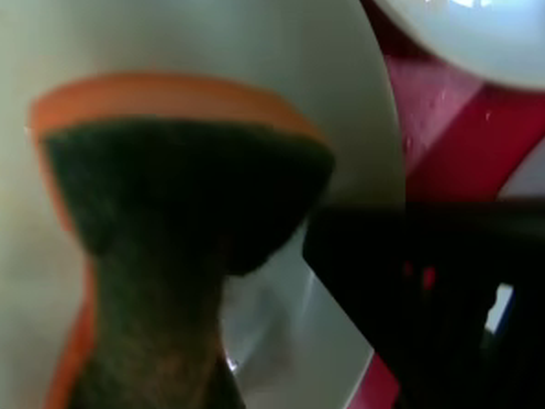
**Is the gap between the camera and pixel (177, 28) smaller than 0.3 m? Answer yes or no.**
Yes

**Distance from camera to pixel (202, 323): does it exceed 0.27 m? Answer yes or no.**
No

**Could you check which is nearer to the camera, pixel (485, 116) or pixel (114, 342)? Tell me briefly.**
Of pixel (114, 342) and pixel (485, 116), the one nearer the lens is pixel (114, 342).

**How far is pixel (360, 43) from me, looking through this camera in meters? Tell me briefly.**
From the lens, pixel (360, 43) is about 0.131 m away.

